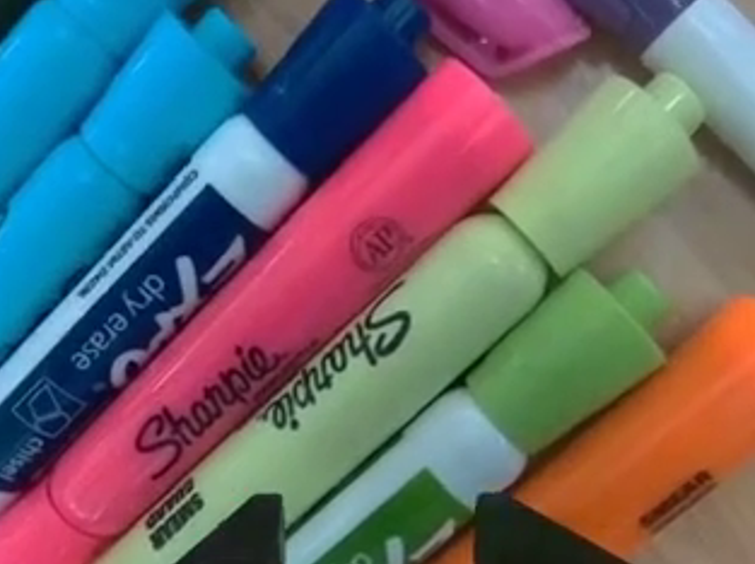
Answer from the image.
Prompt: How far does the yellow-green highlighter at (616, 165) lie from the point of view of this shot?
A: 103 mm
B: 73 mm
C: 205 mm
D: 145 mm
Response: A

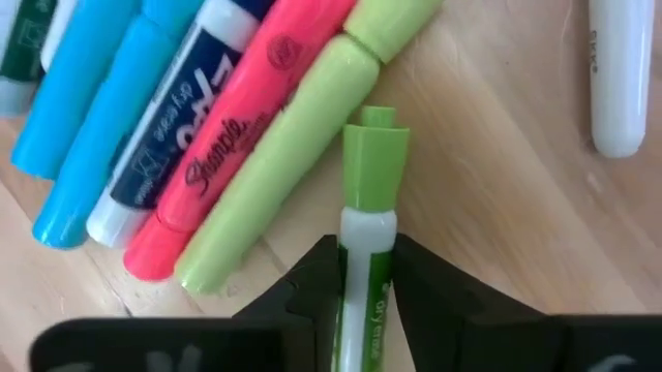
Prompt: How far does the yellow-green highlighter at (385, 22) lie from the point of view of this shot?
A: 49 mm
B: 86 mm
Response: B

